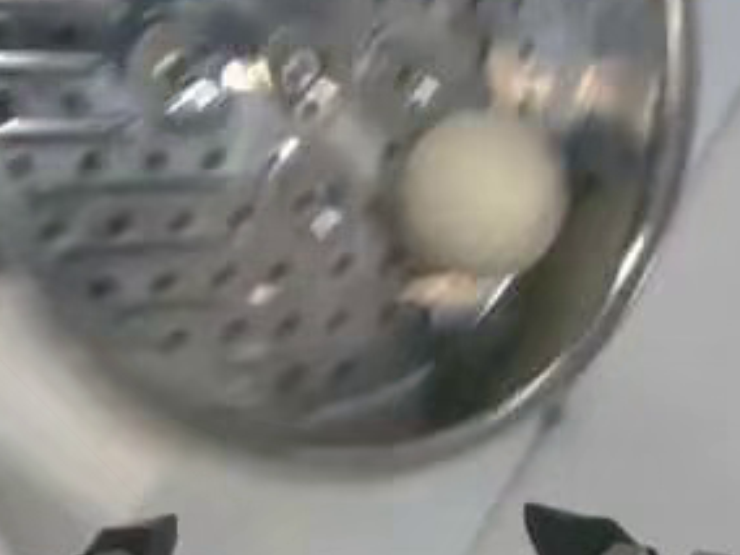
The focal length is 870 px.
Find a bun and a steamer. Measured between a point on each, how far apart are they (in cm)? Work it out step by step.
Bun: at (483, 191), depth ≈ 36.4 cm
Steamer: at (261, 126), depth ≈ 34.3 cm
Offset across the image ≈ 9.4 cm
Depth offset = 36.4 − 34.3 = 2.1 cm
Straight-line distance = √(offset across the image² + depth offset²) = √(9.4² + 2.1²) = 9.6 cm
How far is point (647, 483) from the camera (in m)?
0.60
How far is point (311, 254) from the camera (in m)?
0.36
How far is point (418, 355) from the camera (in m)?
0.38
